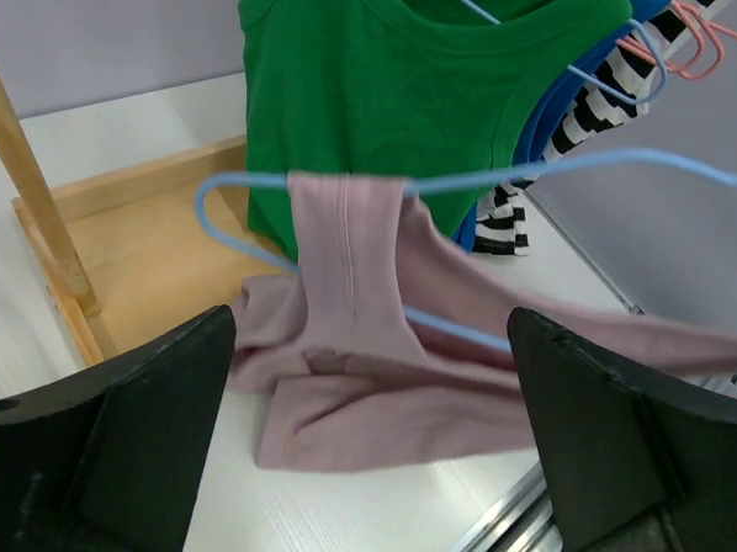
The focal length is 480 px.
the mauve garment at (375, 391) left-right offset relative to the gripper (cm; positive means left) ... 0.5
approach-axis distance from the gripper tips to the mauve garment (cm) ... 13.4
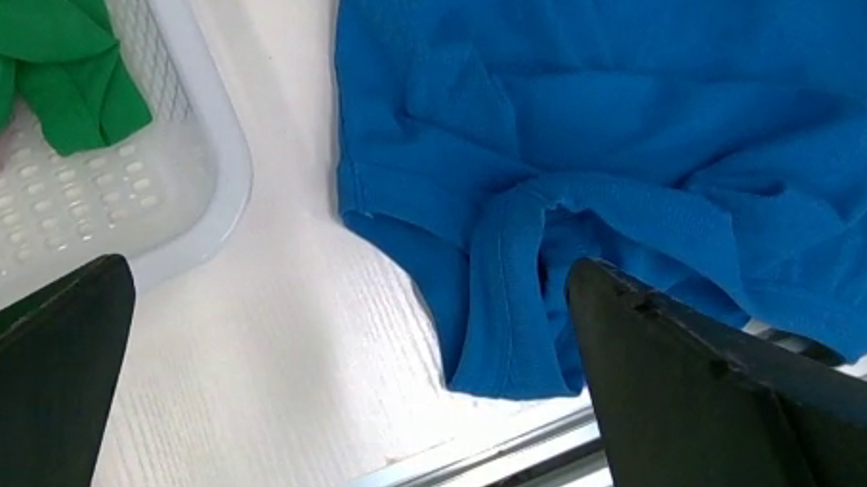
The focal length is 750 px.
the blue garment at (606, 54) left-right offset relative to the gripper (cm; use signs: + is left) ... -12.7
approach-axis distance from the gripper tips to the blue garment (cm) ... 22.5
